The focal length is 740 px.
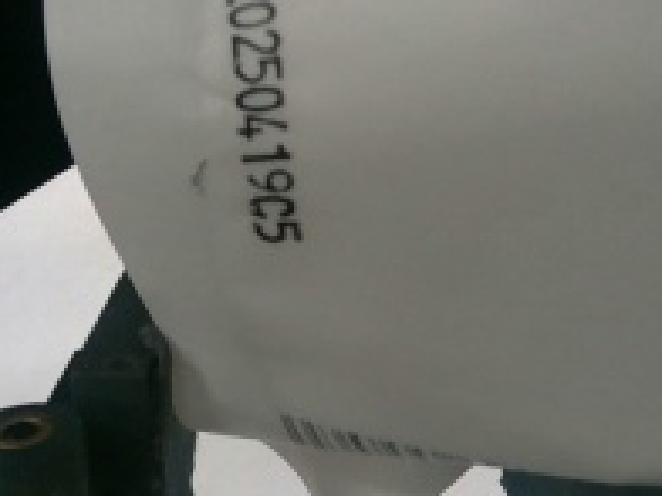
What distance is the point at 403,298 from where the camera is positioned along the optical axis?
0.07 metres

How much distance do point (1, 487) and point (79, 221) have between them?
347mm

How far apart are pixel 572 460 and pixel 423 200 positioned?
28mm

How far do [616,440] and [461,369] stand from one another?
0.01 m

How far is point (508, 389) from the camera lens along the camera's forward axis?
67mm

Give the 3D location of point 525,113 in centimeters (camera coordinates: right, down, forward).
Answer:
(1.5, -1.0, 5.7)

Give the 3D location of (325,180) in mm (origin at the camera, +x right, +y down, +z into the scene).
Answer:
(-1, -6, 63)

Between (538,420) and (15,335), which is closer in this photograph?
(538,420)

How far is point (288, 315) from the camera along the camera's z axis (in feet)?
0.23

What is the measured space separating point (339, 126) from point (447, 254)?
0.56 inches

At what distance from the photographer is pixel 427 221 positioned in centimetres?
6.2

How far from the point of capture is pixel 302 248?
0.07 meters

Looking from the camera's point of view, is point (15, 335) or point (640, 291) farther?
point (15, 335)

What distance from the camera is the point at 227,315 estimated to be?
2.84 inches

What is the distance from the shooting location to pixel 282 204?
65 millimetres

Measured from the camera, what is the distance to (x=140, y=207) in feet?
0.23

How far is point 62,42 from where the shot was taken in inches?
2.67

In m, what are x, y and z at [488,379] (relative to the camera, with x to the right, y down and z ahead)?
(0.014, 0.012, 0.067)

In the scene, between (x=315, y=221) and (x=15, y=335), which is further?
(x=15, y=335)

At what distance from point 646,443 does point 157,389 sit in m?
0.05

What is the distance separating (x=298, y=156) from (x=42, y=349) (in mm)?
272
